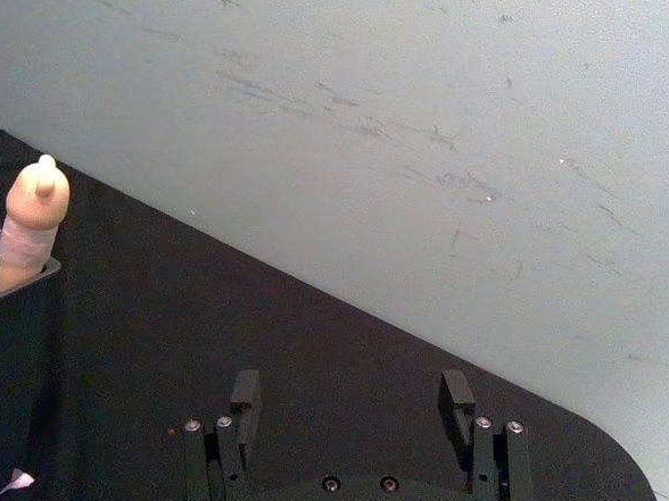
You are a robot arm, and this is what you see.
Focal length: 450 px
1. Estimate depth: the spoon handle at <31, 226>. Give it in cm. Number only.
14.5
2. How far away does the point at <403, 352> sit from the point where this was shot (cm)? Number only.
40.8
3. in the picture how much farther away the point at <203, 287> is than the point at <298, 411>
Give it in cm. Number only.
7.1
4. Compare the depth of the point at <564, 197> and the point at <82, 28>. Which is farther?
point at <82, 28>
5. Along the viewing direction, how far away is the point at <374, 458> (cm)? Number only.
31.0
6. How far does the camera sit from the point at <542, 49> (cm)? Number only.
33.5
